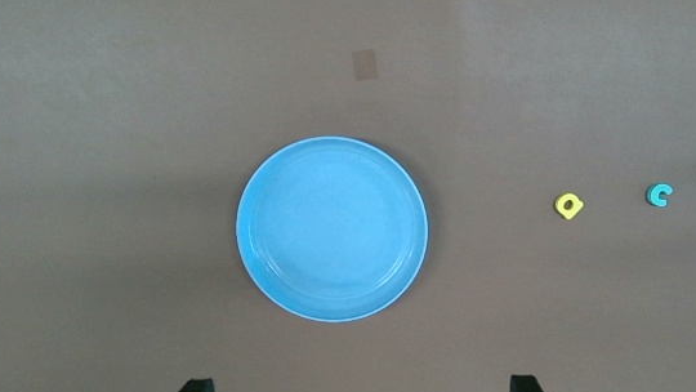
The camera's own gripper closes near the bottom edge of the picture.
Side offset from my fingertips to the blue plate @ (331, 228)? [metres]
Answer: Left by 0.060m.
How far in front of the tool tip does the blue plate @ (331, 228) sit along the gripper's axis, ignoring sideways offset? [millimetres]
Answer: 372mm.
